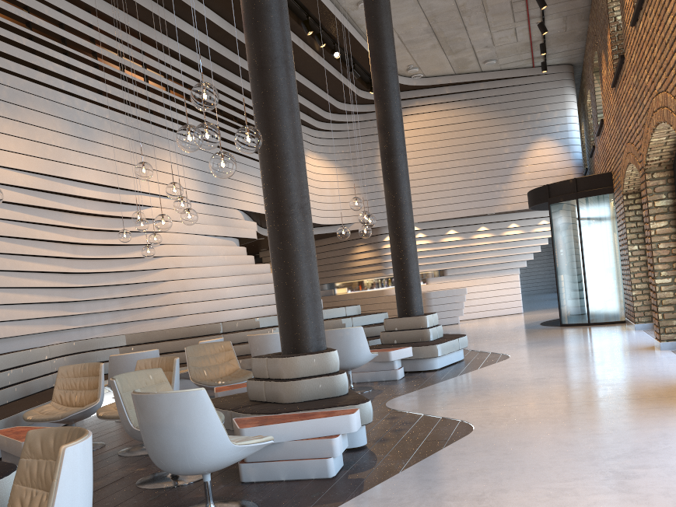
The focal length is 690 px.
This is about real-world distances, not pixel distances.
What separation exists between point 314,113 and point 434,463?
13.2 metres

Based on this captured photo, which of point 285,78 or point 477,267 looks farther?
point 477,267

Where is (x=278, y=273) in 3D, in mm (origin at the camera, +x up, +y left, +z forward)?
(-162, 481, 5524)

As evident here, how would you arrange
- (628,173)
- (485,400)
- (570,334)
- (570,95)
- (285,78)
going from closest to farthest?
(285,78) → (485,400) → (628,173) → (570,334) → (570,95)

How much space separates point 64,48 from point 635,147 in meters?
7.35

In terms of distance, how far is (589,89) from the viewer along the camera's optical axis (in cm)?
1671

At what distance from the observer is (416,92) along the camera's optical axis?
1754 centimetres

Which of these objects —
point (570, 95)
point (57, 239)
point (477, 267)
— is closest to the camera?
point (57, 239)

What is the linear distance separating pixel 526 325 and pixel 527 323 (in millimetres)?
636

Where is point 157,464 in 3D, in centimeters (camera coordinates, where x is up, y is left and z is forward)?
(-113, 97, 358)

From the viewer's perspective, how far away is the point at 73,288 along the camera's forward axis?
9.07m

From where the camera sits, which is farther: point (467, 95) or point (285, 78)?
point (467, 95)

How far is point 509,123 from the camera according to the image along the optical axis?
1757 cm

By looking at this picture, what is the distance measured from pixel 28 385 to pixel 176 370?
2959 mm

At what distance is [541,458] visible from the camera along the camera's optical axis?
414cm

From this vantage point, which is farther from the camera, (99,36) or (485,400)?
(99,36)

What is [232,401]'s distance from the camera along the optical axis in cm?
566

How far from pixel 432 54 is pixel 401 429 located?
1182 cm

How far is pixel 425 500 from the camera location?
3.57m

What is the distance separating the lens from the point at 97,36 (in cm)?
946

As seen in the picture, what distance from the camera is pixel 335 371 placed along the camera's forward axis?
210 inches

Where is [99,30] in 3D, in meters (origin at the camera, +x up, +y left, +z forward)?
(3.00, 3.23, 9.63)

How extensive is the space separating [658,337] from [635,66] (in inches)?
130
